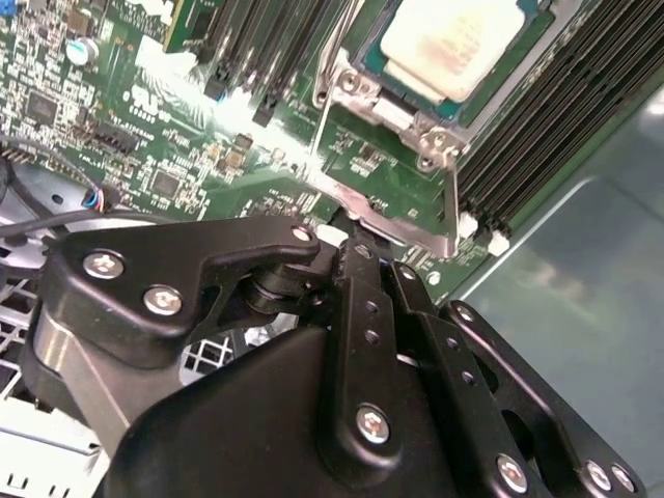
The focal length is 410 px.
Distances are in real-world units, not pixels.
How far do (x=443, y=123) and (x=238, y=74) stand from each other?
0.286ft

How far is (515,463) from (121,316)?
68 millimetres

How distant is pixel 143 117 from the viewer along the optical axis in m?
0.18

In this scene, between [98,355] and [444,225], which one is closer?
[98,355]

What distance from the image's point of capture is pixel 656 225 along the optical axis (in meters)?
0.15

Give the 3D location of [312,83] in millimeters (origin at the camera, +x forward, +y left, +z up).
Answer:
(170, 7, 68)

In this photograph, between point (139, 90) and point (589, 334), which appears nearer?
point (139, 90)

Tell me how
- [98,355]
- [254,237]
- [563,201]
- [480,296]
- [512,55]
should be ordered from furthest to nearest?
1. [480,296]
2. [563,201]
3. [512,55]
4. [254,237]
5. [98,355]

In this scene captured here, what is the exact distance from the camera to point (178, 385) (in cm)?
6.9

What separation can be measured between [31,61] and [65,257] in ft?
0.48

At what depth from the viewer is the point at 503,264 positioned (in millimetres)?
213

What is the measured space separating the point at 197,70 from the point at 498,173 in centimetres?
14.0

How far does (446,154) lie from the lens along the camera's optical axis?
183 mm

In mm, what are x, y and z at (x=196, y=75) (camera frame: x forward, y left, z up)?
(168, 55, 71)

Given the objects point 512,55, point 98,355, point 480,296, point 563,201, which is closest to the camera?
point 98,355

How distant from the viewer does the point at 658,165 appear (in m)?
0.16

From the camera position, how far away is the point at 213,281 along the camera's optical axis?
0.09 metres

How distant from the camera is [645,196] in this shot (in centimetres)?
15.8

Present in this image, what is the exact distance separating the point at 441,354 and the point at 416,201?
0.12 m

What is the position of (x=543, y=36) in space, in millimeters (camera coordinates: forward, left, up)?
(159, -83, 82)

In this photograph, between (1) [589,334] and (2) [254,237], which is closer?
(2) [254,237]

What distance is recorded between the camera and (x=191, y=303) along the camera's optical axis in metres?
0.07
